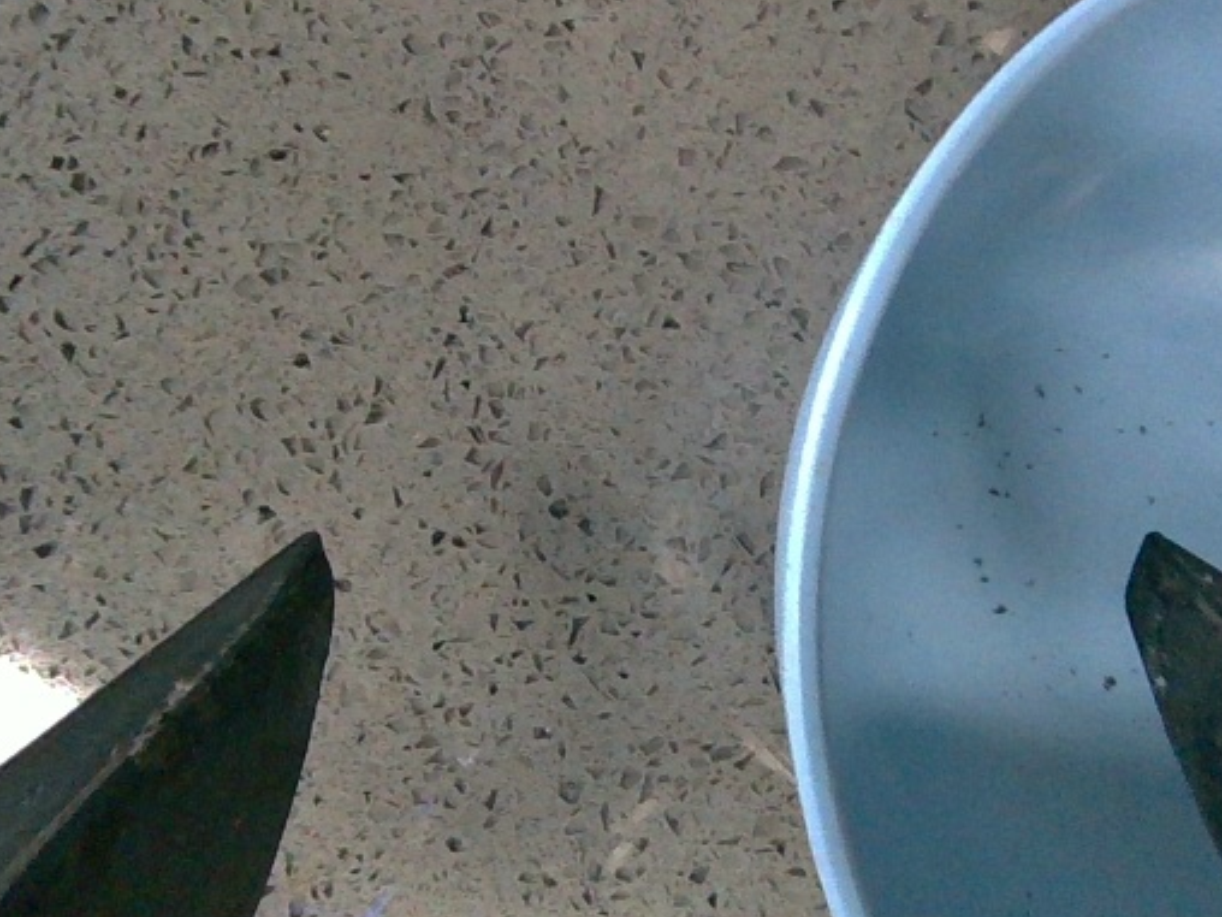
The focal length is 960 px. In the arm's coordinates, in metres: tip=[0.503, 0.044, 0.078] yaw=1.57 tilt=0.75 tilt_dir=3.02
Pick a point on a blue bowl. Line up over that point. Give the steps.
Blue bowl: pixel (1117, 400)
Going straight down, the gripper lands at: (718, 567)
Offset right in the image ≈ 0.066 m
Offset up in the image ≈ 0.025 m
Image right, in the arm's axes = (cos(yaw), sin(yaw)) = (cos(1.57), sin(1.57)) = (0.001, 1.000)
Image up, in the arm's axes = (-sin(yaw), cos(yaw)) = (-1.000, 0.001)
Move = offset right × image right + offset up × image up = 0.066 × (0.001, 1.000) + 0.025 × (-1.000, 0.001) = (-0.025, 0.066) m
Target = tip + move = (0.503, 0.044) + (-0.025, 0.066) = (0.478, 0.110) m
Length of the move = √((-0.025)² + 0.066²) = 0.071 m
Lined up before the move (within 0.02 m)? 0.071 ≥ 0.02, so no
